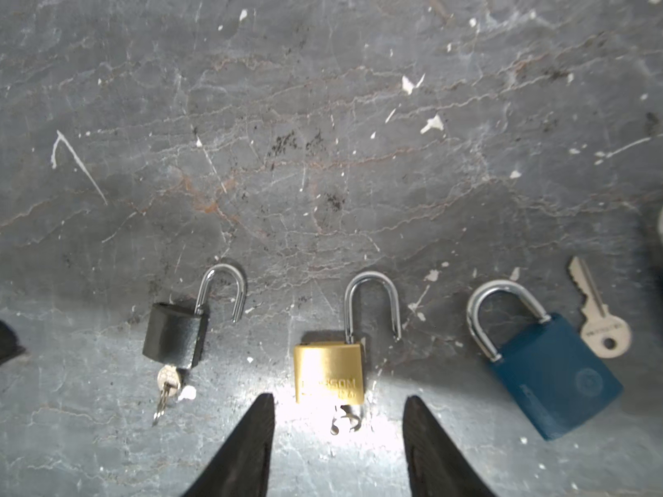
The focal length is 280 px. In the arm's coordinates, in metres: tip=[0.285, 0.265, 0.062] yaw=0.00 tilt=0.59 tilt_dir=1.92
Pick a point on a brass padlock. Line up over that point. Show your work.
Brass padlock: at (327, 363)
Spot straight below the gripper: (356, 366)
Error right in the image ≈ -0.014 m
Error up in the image ≈ 0.001 m
Image right, in the arm's axes = (cos(yaw), sin(yaw)) = (cos(0.00), sin(0.00)) = (1.000, 0.000)
Image up, in the arm's axes = (-sin(yaw), cos(yaw)) = (0.000, 1.000)
Move = error right · image right + error up · image up = -0.014 · (1.000, 0.000) + 0.001 · (0.000, 1.000) = (-0.014, 0.001) m
Target = tip + move = (0.285, 0.265) + (-0.014, 0.001) = (0.271, 0.266) m
Length of the move = √((-0.014)² + 0.001²) = 0.014 m
Lined up before the move (within 0.02 m)? 0.014 < 0.02, so yes
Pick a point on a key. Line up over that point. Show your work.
Key: at (606, 337)
Spot straight below the gripper: (356, 366)
Error right in the image ≈ 0.111 m
Error up in the image ≈ 0.015 m
Image right, in the arm's axes = (cos(yaw), sin(yaw)) = (cos(0.00), sin(0.00)) = (1.000, 0.000)
Image up, in the arm's axes = (-sin(yaw), cos(yaw)) = (0.000, 1.000)
Move = error right · image right + error up · image up = 0.111 · (1.000, 0.000) + 0.015 · (0.000, 1.000) = (0.111, 0.015) m
Target = tip + move = (0.285, 0.265) + (0.111, 0.015) = (0.396, 0.280) m
Length of the move = √(0.111² + 0.015²) = 0.112 m
Lined up before the move (within 0.02 m)? 0.112 ≥ 0.02, so no
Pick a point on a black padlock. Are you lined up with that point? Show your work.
Black padlock: at (178, 325)
Spot straight below the gripper: (356, 366)
Error right in the image ≈ -0.100 m
Error up in the image ≈ 0.016 m
Image right, in the arm's axes = (cos(yaw), sin(yaw)) = (cos(0.00), sin(0.00)) = (1.000, 0.000)
Image up, in the arm's axes = (-sin(yaw), cos(yaw)) = (0.000, 1.000)
Move = error right · image right + error up · image up = -0.100 · (1.000, 0.000) + 0.016 · (0.000, 1.000) = (-0.100, 0.016) m
Target = tip + move = (0.285, 0.265) + (-0.100, 0.016) = (0.185, 0.281) m
Length of the move = √((-0.100)² + 0.016²) = 0.101 m
Lined up (within 0.02 m)? 0.101 ≥ 0.02, so no
